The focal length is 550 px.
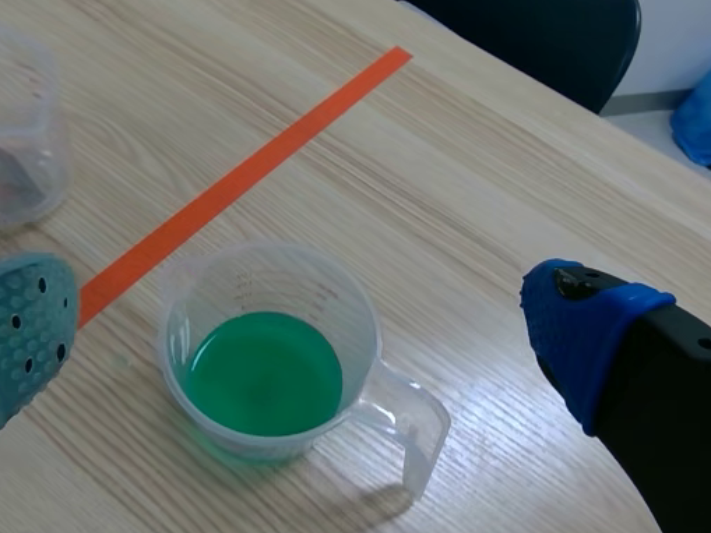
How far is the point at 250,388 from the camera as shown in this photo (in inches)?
11.28

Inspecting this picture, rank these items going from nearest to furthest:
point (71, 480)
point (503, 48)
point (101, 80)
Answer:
point (71, 480) → point (101, 80) → point (503, 48)

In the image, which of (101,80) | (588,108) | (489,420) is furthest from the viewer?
(588,108)

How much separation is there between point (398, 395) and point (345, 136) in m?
0.244

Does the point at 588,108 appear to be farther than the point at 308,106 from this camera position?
Yes

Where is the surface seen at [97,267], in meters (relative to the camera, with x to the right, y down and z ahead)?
(-0.154, 0.000, 0.323)

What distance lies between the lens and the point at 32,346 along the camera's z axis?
9.6 cm

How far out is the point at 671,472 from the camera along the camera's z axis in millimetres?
78

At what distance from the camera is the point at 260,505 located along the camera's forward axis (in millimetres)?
270

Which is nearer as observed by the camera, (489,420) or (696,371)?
(696,371)

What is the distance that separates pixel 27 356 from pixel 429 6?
1.997ft

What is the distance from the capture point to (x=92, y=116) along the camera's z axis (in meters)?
0.385

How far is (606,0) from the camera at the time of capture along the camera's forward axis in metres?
0.503

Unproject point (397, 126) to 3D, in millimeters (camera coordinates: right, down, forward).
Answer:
(33, -113, 439)

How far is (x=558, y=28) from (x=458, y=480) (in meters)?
0.444

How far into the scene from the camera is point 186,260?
336mm

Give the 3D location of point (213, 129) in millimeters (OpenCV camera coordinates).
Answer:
(-105, -101, 400)

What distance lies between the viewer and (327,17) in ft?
1.646

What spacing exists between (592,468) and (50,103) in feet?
1.167

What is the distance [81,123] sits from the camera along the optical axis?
38.0cm

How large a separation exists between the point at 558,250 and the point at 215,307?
25.4cm

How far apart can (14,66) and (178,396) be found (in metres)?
0.235

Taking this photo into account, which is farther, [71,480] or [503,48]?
[503,48]
